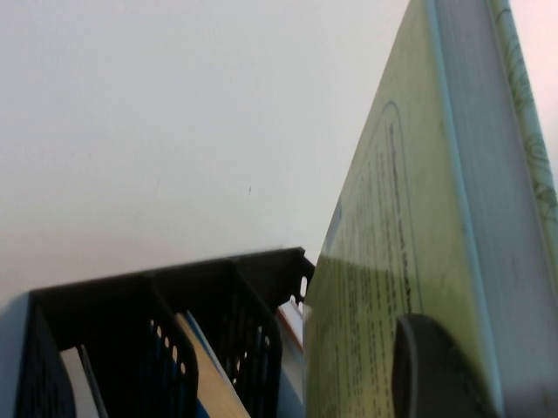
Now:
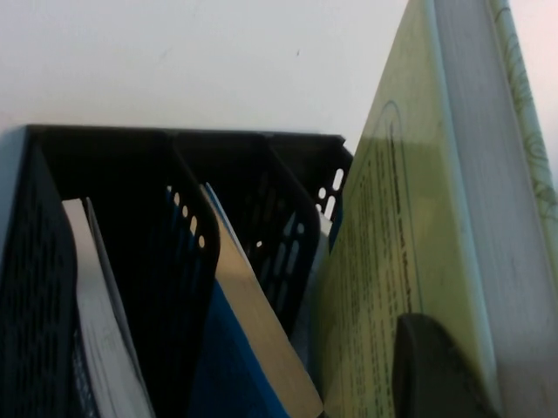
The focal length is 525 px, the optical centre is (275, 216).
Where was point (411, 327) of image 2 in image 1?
on the gripper
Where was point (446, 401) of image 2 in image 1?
on the gripper
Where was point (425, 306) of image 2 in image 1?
on the gripper
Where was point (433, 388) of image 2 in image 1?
on the gripper
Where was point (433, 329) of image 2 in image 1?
on the gripper
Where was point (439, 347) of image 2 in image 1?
on the gripper
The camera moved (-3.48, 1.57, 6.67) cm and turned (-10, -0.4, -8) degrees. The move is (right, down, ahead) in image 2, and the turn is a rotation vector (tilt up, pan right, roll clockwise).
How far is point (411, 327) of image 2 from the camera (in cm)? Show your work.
In image 1: it moves with the camera, so can't triangulate
Depth ≈ 10.1 cm
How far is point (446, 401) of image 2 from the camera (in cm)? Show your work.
In image 1: it moves with the camera, so can't triangulate
Depth ≈ 7.6 cm
